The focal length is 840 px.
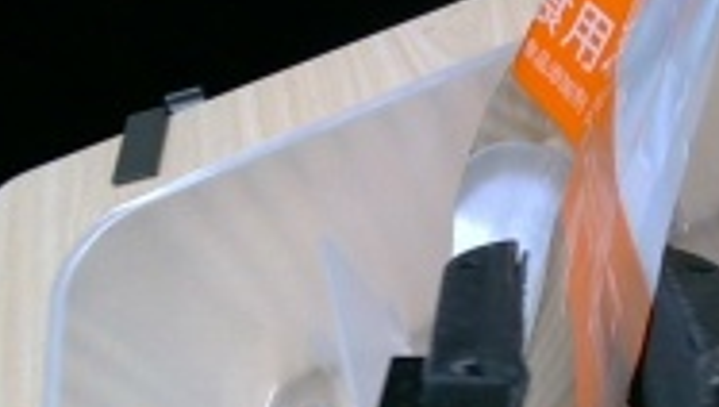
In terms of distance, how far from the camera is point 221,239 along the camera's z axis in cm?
25.0

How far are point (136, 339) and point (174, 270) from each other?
0.073 ft

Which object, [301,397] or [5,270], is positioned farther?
[5,270]

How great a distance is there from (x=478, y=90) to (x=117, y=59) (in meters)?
0.774

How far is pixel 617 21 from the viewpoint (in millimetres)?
171

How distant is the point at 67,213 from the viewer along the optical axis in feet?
1.323

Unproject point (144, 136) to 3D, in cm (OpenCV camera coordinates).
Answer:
(-9.9, -3.1, 41.6)

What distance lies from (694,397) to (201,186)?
0.182 metres

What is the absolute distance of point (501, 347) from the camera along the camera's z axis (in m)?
0.079

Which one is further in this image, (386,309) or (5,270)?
(5,270)

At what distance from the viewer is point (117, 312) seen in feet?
0.781

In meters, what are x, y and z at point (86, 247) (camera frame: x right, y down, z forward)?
(-0.070, 0.012, 0.234)

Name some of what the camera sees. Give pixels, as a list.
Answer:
- clear plastic bin (182, 266)
- white-and-orange pouch (624, 36)

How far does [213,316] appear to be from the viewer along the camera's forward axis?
26.5 centimetres

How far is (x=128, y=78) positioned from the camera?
0.961 m

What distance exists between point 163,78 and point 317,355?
0.727 metres

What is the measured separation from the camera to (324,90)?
395 mm

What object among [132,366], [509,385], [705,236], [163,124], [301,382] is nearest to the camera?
[509,385]
